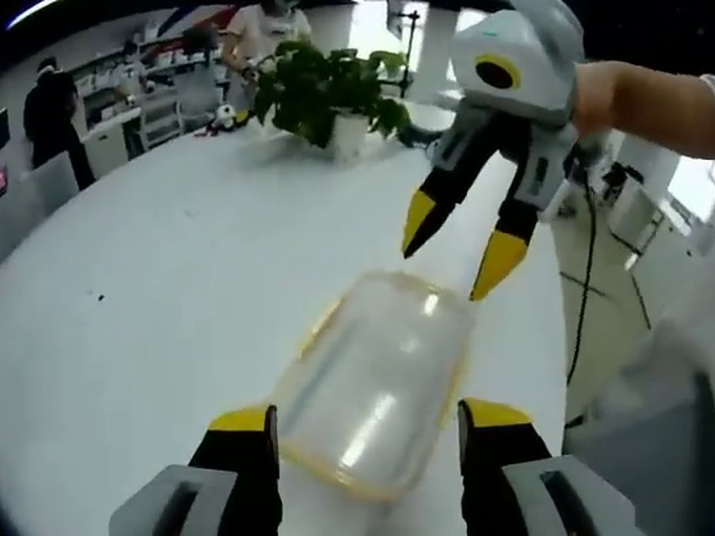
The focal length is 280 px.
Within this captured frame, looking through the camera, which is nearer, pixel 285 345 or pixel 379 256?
pixel 285 345

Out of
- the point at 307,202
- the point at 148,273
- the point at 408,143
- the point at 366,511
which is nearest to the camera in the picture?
the point at 366,511

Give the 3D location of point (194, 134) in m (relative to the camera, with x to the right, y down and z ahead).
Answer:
(-0.597, -0.490, 0.806)

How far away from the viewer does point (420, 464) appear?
19.0cm

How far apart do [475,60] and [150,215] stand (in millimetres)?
561

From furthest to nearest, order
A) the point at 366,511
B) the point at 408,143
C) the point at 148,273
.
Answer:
the point at 408,143
the point at 148,273
the point at 366,511

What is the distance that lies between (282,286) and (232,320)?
74 mm

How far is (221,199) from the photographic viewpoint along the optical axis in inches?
18.36

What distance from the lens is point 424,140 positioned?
2.435ft

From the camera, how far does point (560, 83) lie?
9.6 cm

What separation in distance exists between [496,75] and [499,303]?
291mm

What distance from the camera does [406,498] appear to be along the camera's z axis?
167 millimetres

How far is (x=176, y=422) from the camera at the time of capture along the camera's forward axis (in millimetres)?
190

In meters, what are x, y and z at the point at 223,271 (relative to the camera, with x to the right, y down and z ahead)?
(-0.175, 0.004, 0.335)

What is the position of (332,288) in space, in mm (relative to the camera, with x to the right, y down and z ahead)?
(-30, 25, 332)

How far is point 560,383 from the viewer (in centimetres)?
24.5

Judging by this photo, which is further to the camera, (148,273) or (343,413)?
(148,273)

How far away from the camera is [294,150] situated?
667mm

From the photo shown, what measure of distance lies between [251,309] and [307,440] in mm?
158

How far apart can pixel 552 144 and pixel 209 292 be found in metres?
0.369

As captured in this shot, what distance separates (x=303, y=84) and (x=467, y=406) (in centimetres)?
59.3

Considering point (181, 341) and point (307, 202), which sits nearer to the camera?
point (181, 341)

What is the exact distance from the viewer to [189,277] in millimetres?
323
